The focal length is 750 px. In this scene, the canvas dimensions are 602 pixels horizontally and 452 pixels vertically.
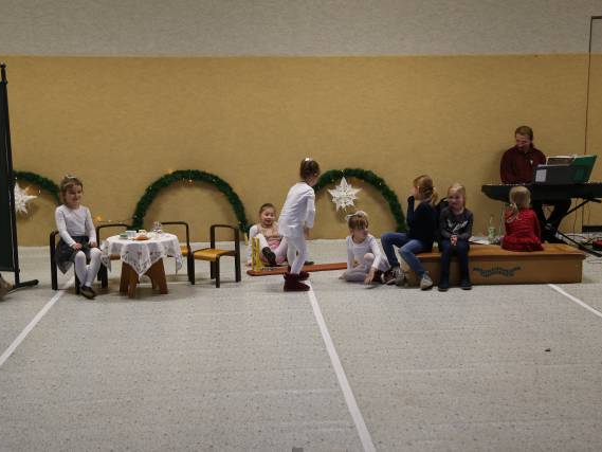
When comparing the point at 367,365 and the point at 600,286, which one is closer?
the point at 367,365

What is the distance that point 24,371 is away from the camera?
557 centimetres

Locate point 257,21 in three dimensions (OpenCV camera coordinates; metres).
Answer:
(-0.59, -2.79, 10.31)

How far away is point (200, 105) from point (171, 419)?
21.2 ft

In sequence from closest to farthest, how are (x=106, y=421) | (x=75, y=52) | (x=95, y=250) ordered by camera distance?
(x=106, y=421), (x=95, y=250), (x=75, y=52)

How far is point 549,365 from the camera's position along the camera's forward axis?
5495 mm

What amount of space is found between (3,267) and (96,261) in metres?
1.08

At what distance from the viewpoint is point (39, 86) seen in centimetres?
1025

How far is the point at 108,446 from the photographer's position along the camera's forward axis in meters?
4.33

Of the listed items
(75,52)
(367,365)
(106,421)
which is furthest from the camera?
(75,52)

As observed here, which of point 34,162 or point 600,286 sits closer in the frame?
point 600,286

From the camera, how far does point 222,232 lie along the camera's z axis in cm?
1077

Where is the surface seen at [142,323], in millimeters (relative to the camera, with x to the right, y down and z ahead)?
(-1415, 868, 6743)

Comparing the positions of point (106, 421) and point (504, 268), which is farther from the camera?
point (504, 268)

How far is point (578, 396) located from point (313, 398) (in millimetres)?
1743

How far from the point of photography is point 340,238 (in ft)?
35.5

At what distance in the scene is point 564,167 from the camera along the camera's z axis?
914cm

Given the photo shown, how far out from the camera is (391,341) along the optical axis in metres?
6.09

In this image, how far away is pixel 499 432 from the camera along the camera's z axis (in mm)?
4423

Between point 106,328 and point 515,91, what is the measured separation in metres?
6.87

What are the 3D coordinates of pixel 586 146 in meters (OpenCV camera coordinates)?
(4.14, -1.15, 10.86)

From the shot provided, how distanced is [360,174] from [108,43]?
386 cm

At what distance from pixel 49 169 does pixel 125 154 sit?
1.06 metres
